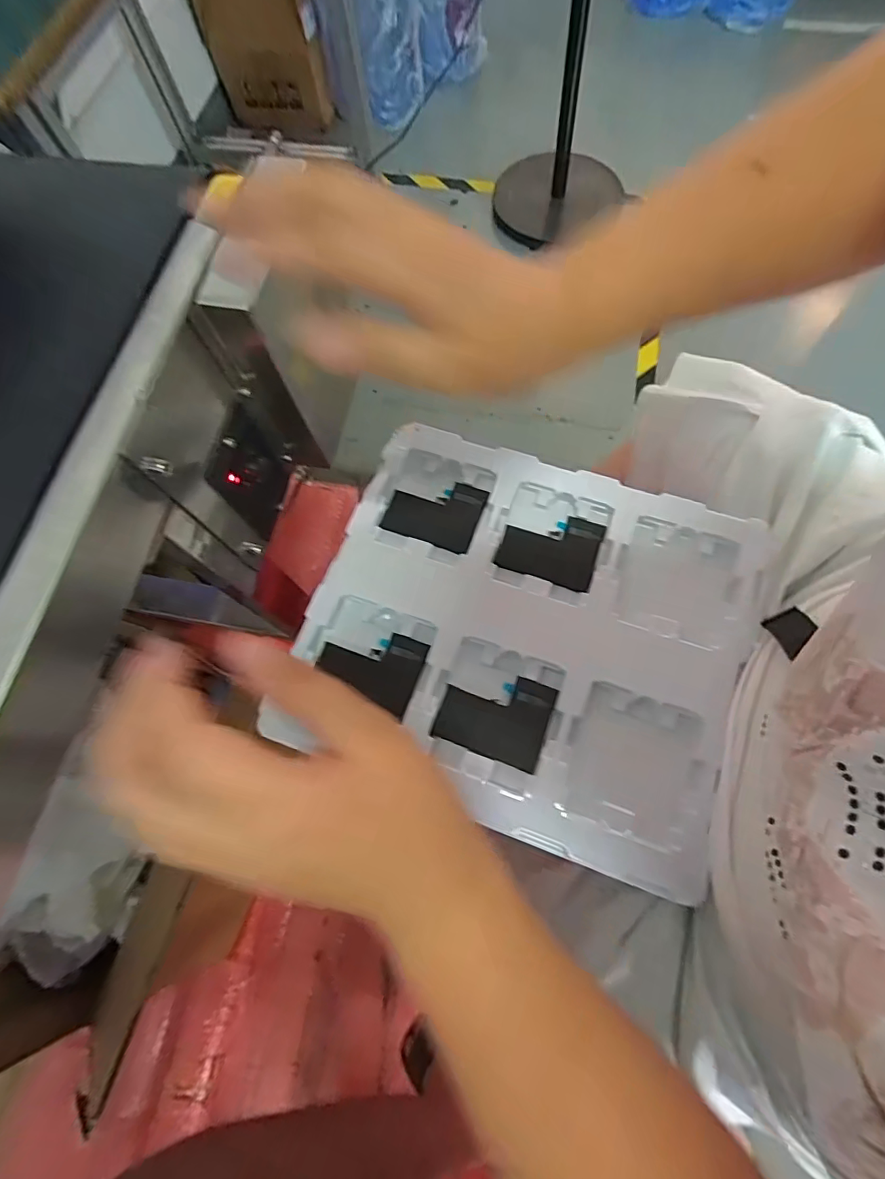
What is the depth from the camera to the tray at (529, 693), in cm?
39.6
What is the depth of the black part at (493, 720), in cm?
37.7
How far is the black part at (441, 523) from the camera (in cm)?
43.7
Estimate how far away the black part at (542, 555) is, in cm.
42.3
